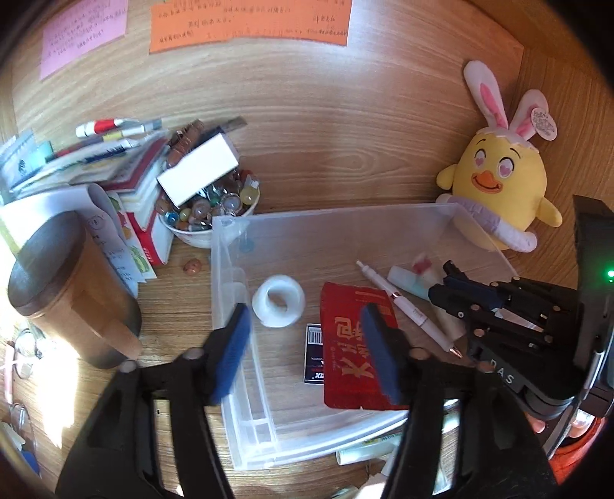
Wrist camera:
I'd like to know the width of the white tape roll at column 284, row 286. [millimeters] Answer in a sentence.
In reality, the white tape roll at column 284, row 286 is 40mm wide.
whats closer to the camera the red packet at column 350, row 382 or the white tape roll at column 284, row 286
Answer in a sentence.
Comparing the red packet at column 350, row 382 with the white tape roll at column 284, row 286, the nearer to the camera is the red packet.
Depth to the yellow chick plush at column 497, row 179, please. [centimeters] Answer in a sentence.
From the viewpoint of this photo, the yellow chick plush at column 497, row 179 is 21.6cm away.
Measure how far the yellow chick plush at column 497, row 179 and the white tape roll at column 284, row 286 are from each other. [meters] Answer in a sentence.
The yellow chick plush at column 497, row 179 and the white tape roll at column 284, row 286 are 0.286m apart.
